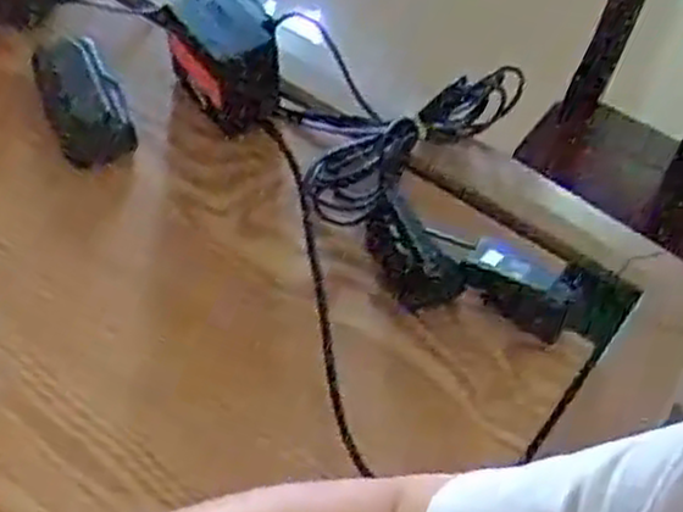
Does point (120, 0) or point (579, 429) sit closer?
point (579, 429)

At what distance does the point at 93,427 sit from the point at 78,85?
251mm

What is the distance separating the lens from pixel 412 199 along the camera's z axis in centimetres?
62.8

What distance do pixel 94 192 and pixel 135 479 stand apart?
20.5 centimetres

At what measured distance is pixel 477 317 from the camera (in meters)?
0.595

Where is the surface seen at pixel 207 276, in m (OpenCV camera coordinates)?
(-0.086, 0.013, 0.627)

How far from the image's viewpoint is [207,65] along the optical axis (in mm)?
651

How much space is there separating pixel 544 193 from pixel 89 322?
0.317 metres

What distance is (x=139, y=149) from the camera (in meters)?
0.670

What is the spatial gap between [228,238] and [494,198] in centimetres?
18.0

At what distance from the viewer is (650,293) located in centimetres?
62.5

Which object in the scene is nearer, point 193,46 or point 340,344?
point 340,344

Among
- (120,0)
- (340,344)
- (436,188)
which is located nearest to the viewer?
(340,344)

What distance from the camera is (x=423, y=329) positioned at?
592 mm

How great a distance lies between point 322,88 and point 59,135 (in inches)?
8.23

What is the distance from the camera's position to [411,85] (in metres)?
0.933

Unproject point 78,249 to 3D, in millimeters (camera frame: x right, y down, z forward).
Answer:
(-170, -4, 628)

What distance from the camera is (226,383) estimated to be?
0.580m

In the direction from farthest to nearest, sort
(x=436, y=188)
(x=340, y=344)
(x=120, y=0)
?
(x=120, y=0)
(x=436, y=188)
(x=340, y=344)

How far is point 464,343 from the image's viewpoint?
23.30 inches

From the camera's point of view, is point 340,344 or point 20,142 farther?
point 20,142

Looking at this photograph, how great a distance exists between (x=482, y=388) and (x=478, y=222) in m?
0.113

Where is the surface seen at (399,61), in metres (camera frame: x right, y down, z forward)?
(0.054, -0.183, 0.919)
